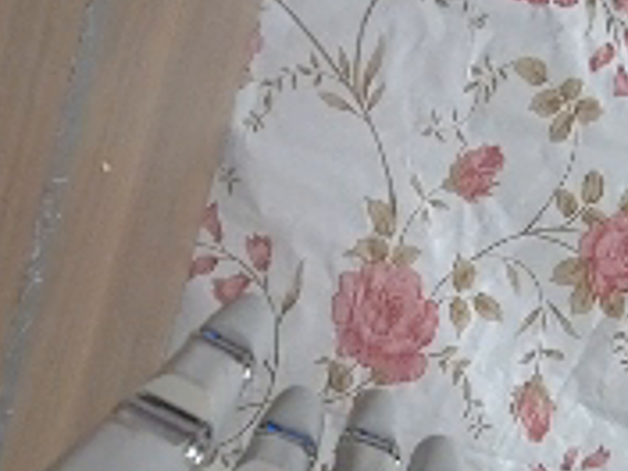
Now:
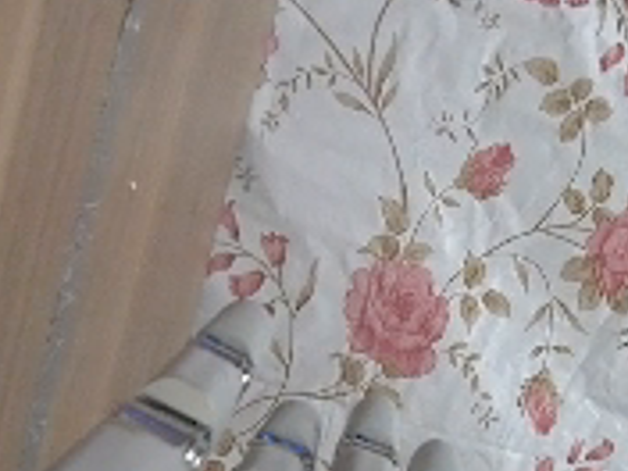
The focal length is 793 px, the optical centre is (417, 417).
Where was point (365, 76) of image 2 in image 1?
[351, 76]
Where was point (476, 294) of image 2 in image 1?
[466, 297]
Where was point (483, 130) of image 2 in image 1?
[472, 131]
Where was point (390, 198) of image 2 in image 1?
[377, 199]
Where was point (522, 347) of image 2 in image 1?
[513, 352]
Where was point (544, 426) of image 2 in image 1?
[537, 433]
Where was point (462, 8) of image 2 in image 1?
[449, 8]
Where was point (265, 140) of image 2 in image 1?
[248, 141]
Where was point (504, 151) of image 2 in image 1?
[494, 152]
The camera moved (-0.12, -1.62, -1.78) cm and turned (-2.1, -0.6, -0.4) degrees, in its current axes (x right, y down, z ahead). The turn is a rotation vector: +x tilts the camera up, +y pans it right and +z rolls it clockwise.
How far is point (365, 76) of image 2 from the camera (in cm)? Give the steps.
Same point in image 1: (351, 76)
Lens distortion: small, but non-square pixels can throw off triangulation
Depth ≈ 56.5 cm
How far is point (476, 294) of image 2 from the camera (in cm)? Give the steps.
Same point in image 1: (466, 297)
Lens distortion: small, but non-square pixels can throw off triangulation
Depth ≈ 59.8 cm
